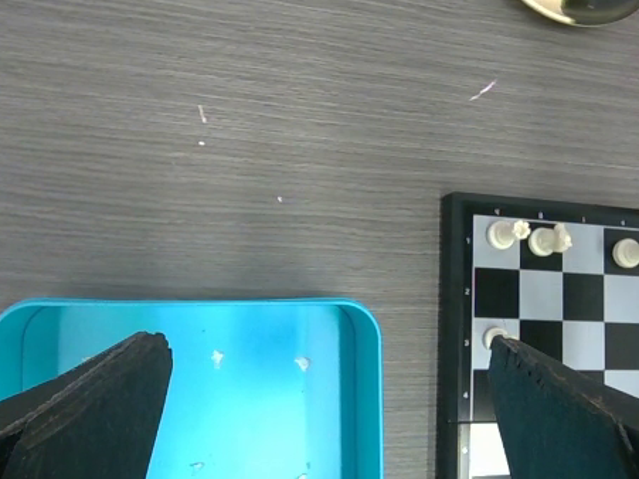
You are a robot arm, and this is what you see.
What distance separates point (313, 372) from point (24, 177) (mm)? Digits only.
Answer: 194
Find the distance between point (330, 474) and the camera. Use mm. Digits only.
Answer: 320
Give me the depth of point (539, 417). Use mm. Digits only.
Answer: 110
